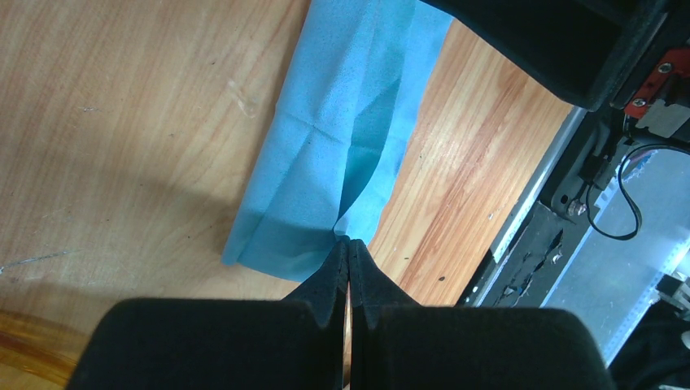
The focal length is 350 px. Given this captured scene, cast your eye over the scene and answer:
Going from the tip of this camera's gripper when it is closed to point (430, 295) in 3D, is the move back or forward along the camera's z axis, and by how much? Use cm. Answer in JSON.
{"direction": "forward", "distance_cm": 7.4}

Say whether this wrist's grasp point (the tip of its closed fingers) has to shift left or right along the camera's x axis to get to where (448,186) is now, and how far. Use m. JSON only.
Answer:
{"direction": "right", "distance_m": 0.053}

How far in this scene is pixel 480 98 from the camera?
0.576 ft

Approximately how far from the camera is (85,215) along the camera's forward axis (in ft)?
0.345

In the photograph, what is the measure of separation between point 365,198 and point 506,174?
0.363 ft

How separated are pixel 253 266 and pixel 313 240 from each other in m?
0.026

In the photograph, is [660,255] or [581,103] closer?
[581,103]

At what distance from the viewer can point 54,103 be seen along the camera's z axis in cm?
9.1

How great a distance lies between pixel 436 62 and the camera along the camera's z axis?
152 mm

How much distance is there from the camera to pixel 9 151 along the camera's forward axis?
91 millimetres

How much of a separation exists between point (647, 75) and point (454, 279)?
0.175 m

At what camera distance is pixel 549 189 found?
0.246 m

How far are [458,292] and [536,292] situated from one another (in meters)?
0.109

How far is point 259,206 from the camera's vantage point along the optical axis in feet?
0.417

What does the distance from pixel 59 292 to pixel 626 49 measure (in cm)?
16.6

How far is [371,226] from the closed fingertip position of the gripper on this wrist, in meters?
0.018

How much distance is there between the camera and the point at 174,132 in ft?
0.358

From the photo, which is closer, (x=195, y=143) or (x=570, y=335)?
(x=570, y=335)

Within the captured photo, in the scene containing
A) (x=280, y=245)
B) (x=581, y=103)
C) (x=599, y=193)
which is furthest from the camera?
(x=599, y=193)

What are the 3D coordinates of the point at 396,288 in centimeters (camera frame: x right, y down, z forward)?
(1.1, 2.3, 8.7)

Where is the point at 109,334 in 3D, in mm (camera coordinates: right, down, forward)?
(-22, 12, 31)

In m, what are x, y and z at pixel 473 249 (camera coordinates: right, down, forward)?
(0.080, 0.033, 0.229)

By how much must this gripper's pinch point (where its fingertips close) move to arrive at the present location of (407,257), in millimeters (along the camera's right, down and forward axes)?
(32, 15, 47)

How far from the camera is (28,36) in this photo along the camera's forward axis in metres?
0.084

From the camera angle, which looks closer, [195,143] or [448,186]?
[195,143]

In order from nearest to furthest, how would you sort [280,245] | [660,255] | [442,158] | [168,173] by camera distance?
[168,173] < [280,245] < [442,158] < [660,255]

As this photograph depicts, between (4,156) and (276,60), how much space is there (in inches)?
3.09
